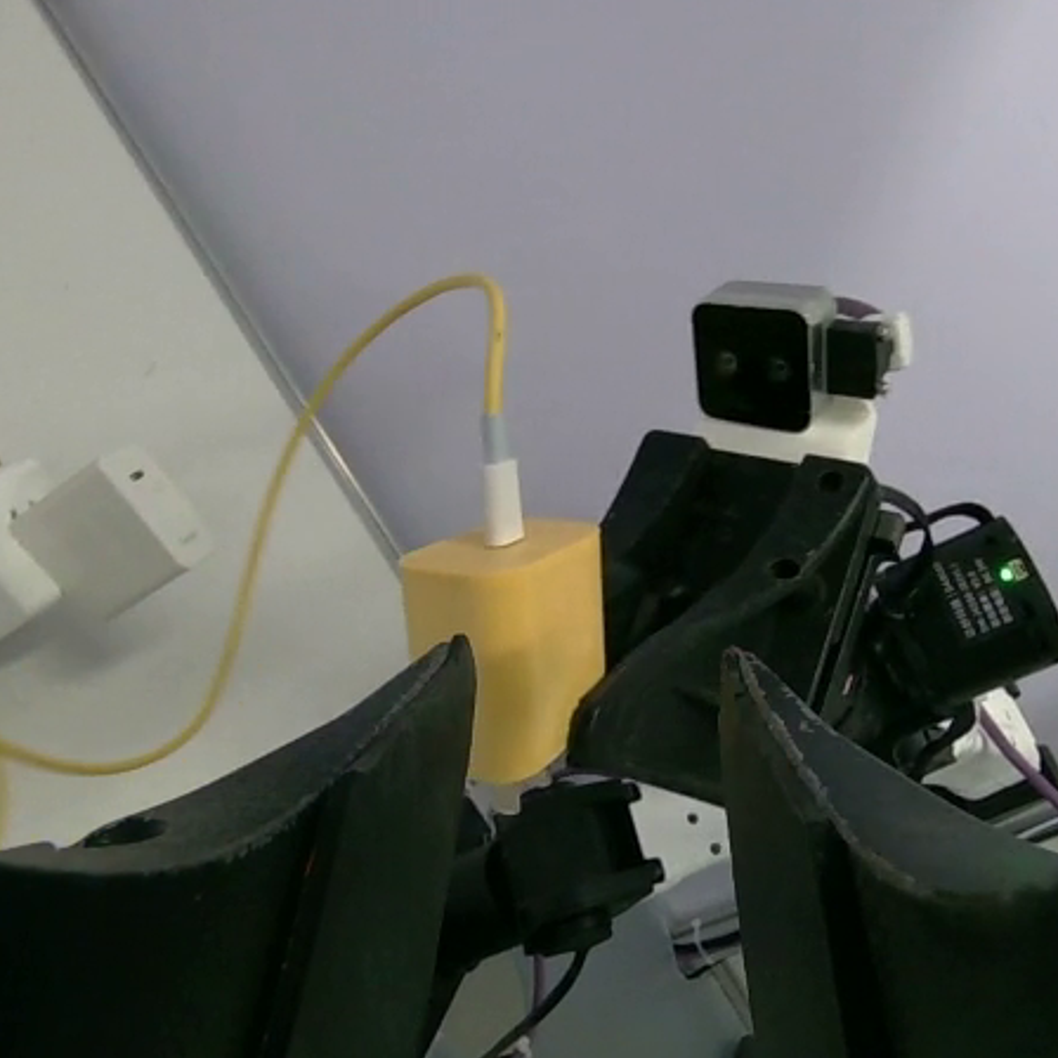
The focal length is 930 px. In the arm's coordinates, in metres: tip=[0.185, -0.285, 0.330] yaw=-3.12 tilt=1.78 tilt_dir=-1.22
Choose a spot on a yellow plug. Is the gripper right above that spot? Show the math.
Yellow plug: pixel (527, 598)
Spot straight below the gripper: left of the image
Error right in the image ≈ -0.007 m, after correcting for the viewing angle (in raw pixels, the point is right of the landing spot)
Error up in the image ≈ 0.022 m
Image right, in the arm's axes = (cos(yaw), sin(yaw)) = (cos(-3.12), sin(-3.12)) = (-1.000, -0.022)
Image up, in the arm's axes = (-sin(yaw), cos(yaw)) = (0.022, -1.000)
Move = error right * image right + error up * image up = -0.007 * (-1.000, -0.022) + 0.022 * (0.022, -1.000) = (0.007, -0.022) m
New position = tip + move = (0.185, -0.285) + (0.007, -0.022) = (0.192, -0.307) m
Length of the move = sqrt(0.007^2 + (-0.022)^2) = 0.023 m
Lined up (within 0.02 m)? 0.023 >= 0.02, so no
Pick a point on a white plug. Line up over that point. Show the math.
White plug: pixel (112, 532)
Spot straight below the gripper: left of the image
Error right in the image ≈ -0.046 m, after correcting for the viewing angle (in raw pixels, the point is right of the landing spot)
Error up in the image ≈ 0.202 m
Image right, in the arm's axes = (cos(yaw), sin(yaw)) = (cos(-3.12), sin(-3.12)) = (-1.000, -0.022)
Image up, in the arm's axes = (-sin(yaw), cos(yaw)) = (0.022, -1.000)
Move = error right * image right + error up * image up = -0.046 * (-1.000, -0.022) + 0.202 * (0.022, -1.000) = (0.050, -0.201) m
New position = tip + move = (0.185, -0.285) + (0.050, -0.201) = (0.235, -0.486) m
Length of the move = sqrt(0.050^2 + (-0.201)^2) = 0.207 m
Lined up to begin with (within 0.02 m)? 0.207 >= 0.02, so no
